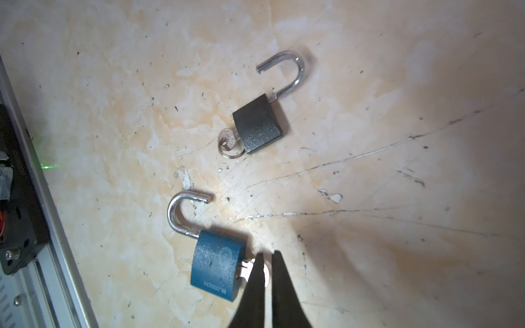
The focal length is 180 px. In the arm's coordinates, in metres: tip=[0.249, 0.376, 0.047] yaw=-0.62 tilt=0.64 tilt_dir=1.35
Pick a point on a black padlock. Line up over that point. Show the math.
Black padlock: at (257, 130)
Where the gripper would land: (278, 242)
Gap right in the image: about -0.010 m
Gap up in the image: about 0.073 m
Image right, in the arm's axes = (cos(yaw), sin(yaw)) = (cos(-0.62), sin(-0.62)) = (0.814, -0.581)
Image up, in the arm's axes = (-sin(yaw), cos(yaw)) = (0.581, 0.814)
Move = gap right * image right + gap up * image up = -0.010 * (0.814, -0.581) + 0.073 * (0.581, 0.814) = (0.034, 0.065) m
New position = tip + move = (0.249, 0.376) + (0.034, 0.065) = (0.283, 0.441) m
Length of the move = sqrt(0.034^2 + 0.065^2) = 0.073 m
Lined up before moving (within 0.02 m)? 0.073 >= 0.02, so no
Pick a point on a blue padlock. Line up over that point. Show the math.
Blue padlock: at (219, 253)
Where the gripper would land: (278, 242)
Gap right in the image: about -0.040 m
Gap up in the image: about -0.006 m
Image right, in the arm's axes = (cos(yaw), sin(yaw)) = (cos(-0.62), sin(-0.62)) = (0.814, -0.581)
Image up, in the arm's axes = (-sin(yaw), cos(yaw)) = (0.581, 0.814)
Move = gap right * image right + gap up * image up = -0.040 * (0.814, -0.581) + (-0.006) * (0.581, 0.814) = (-0.036, 0.018) m
New position = tip + move = (0.249, 0.376) + (-0.036, 0.018) = (0.213, 0.394) m
Length of the move = sqrt((-0.036)^2 + 0.018^2) = 0.040 m
Lined up before moving (within 0.02 m)? 0.040 >= 0.02, so no
